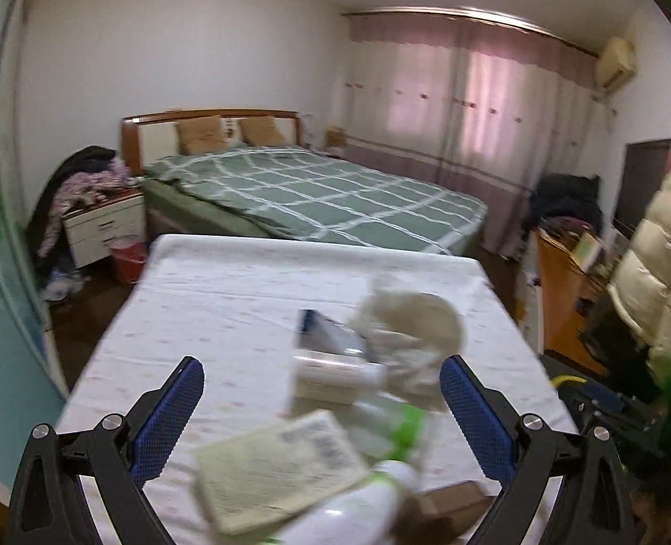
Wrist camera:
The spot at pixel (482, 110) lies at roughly 2392 mm from the camera.
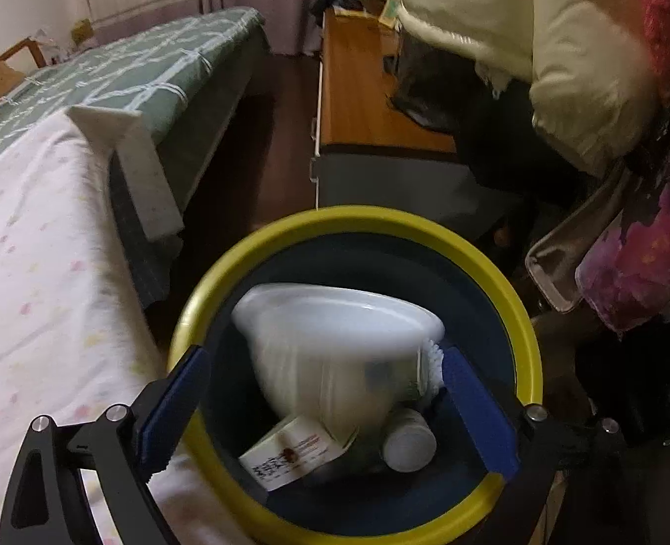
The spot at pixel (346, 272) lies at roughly 243 mm from the camera.
